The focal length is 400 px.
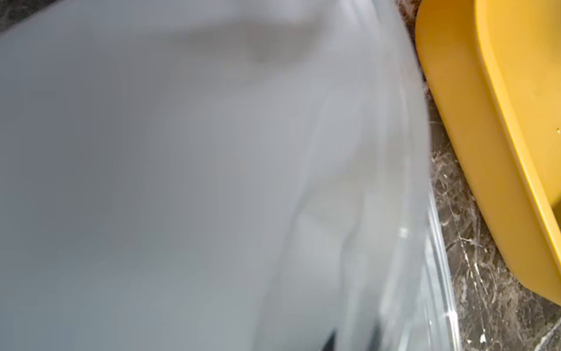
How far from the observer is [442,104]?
0.230m

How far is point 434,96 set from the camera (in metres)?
0.238

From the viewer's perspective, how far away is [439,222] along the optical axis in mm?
260

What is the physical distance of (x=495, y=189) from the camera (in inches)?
8.90

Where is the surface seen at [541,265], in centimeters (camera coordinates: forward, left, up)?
(22.4, -15.6, -5.1)

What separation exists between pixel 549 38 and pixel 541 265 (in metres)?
0.175

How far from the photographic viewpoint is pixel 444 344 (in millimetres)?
267

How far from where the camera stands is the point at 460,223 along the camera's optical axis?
266 millimetres

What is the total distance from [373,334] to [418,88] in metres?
0.184

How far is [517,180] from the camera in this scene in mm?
200

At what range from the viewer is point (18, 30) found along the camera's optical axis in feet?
0.571

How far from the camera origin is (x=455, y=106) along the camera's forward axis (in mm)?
220

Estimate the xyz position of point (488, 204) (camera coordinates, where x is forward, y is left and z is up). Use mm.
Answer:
(244, -135, -18)

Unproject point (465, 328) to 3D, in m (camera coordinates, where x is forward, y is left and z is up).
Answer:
(0.275, -0.129, -0.097)
